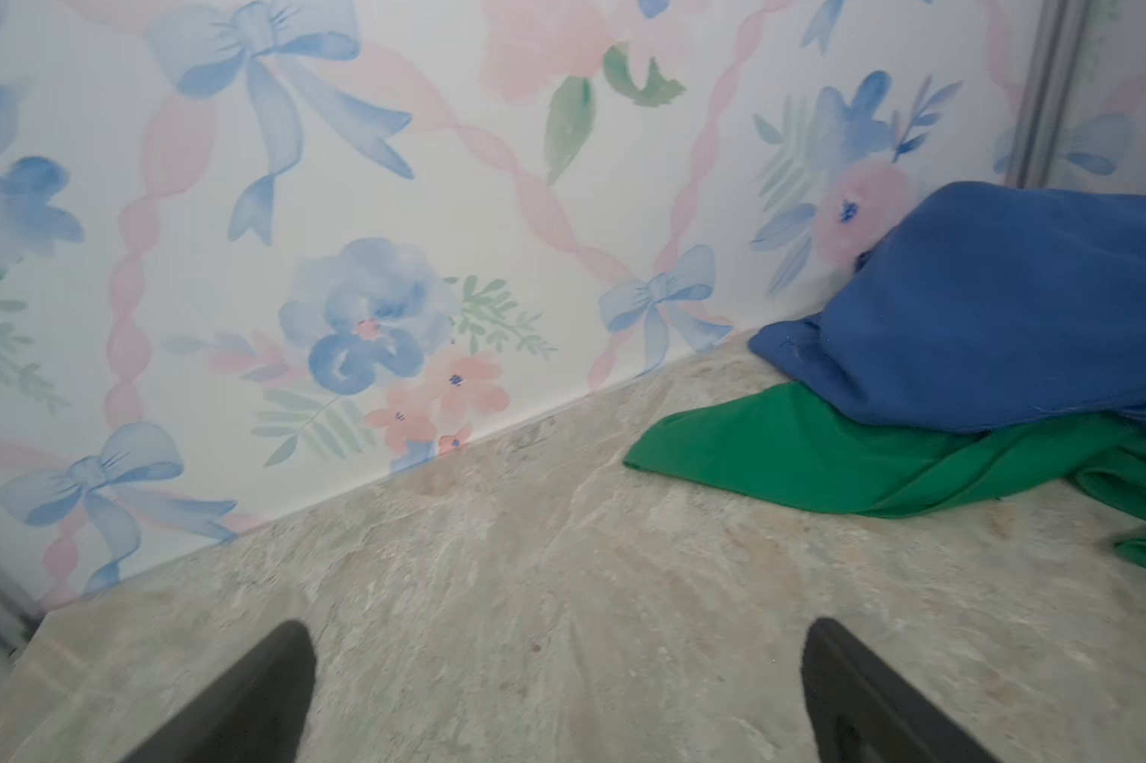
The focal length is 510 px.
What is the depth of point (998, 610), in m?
0.30
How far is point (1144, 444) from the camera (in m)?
0.32
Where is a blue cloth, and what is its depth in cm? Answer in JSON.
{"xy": [1029, 305], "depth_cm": 34.9}
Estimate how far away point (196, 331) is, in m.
0.44
